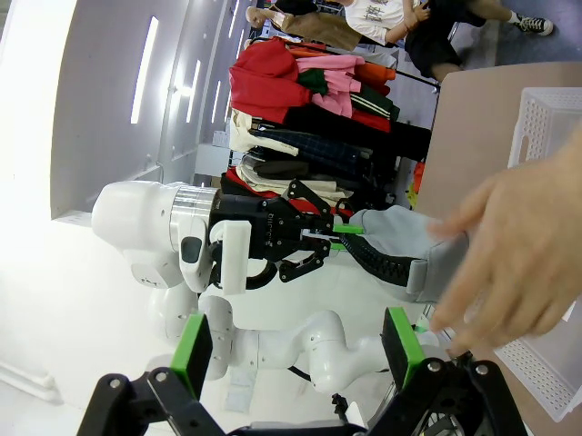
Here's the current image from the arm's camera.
the spot at (77, 177) ↔ the spot at (234, 394) distance (m):
1.89
depth at the spot at (215, 51) (m):
5.04
the spot at (234, 394) distance from lens (m):
2.09
